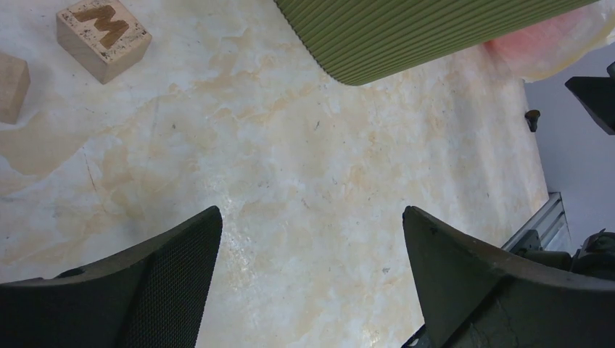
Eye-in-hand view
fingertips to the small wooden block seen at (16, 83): 14.4 centimeters
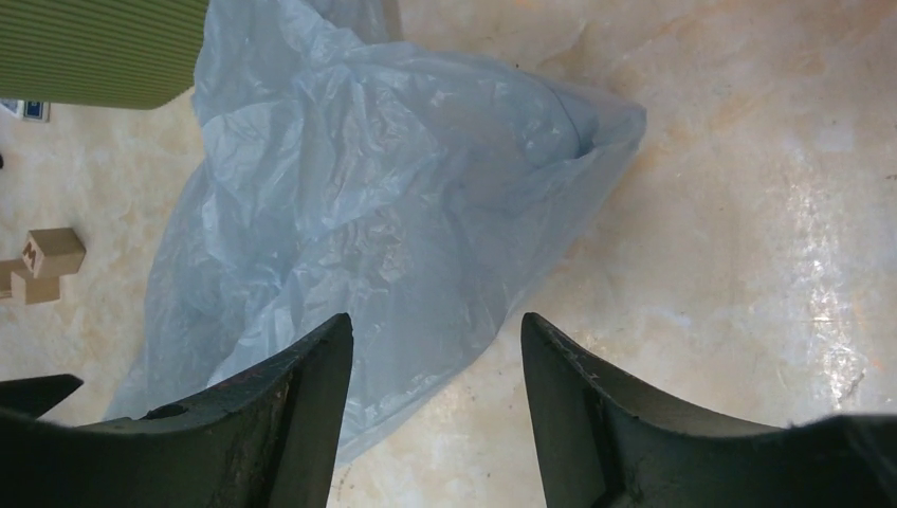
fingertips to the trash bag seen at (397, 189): 10.2 centimeters
